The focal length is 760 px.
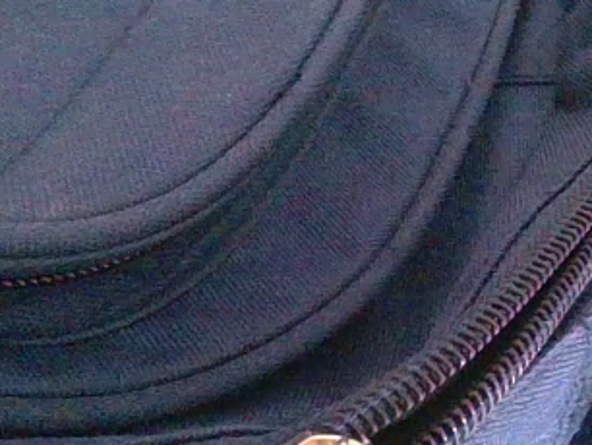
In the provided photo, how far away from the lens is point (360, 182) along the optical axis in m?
0.135

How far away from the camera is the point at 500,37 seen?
6.36 inches

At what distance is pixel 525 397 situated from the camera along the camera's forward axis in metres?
0.102

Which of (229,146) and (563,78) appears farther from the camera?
(563,78)

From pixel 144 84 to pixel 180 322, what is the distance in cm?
3.8

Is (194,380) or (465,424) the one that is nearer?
(465,424)

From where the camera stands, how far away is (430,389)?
0.087 m

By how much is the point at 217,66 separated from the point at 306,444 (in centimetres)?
7.1

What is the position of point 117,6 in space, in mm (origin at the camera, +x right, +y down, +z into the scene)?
(-29, -35, 129)

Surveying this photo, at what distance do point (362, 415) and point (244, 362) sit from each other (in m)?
0.035

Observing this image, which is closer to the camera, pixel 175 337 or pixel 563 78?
pixel 175 337

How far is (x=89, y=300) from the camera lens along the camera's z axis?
10.9 cm

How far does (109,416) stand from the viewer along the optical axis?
105 mm

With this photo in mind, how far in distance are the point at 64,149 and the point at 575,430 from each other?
92 millimetres

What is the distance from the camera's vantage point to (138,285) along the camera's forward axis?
11.2cm

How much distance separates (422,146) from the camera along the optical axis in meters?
0.142

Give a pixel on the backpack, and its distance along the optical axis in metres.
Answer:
(217, 101), 0.124 metres

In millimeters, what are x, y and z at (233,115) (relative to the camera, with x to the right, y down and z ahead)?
(-10, -17, 124)
